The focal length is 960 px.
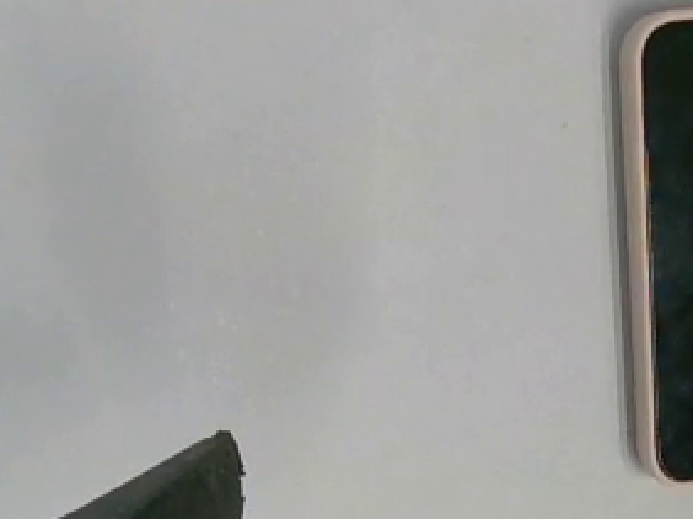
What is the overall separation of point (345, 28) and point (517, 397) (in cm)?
11.3

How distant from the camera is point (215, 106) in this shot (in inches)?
8.87

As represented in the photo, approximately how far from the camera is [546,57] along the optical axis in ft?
0.891

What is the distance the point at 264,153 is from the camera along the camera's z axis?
0.760 ft

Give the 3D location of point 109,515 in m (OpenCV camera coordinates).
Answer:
(-0.027, 0.030, 0.115)

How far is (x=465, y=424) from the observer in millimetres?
267

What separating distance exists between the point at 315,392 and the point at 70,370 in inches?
2.31

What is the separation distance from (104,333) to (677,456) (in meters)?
0.184

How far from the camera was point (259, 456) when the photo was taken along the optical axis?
0.777 ft

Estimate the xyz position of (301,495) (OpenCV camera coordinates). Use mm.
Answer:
(-11, 59, 243)

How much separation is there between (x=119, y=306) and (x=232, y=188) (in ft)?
0.119

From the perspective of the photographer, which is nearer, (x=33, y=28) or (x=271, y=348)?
(x=33, y=28)

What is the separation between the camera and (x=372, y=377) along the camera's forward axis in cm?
25.1

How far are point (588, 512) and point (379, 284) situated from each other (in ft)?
0.363

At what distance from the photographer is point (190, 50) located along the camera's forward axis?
222 mm

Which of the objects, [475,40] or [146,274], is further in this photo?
[475,40]

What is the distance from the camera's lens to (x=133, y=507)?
0.382 feet

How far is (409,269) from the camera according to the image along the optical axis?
25.4 centimetres

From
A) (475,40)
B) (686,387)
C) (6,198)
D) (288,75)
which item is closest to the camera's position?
(6,198)

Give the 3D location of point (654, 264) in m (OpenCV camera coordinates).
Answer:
(0.095, 0.001, 0.287)

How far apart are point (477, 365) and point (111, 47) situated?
12.3cm

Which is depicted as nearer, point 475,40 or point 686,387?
point 475,40

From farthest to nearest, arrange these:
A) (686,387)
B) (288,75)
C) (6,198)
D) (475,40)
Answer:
(686,387) > (475,40) > (288,75) > (6,198)
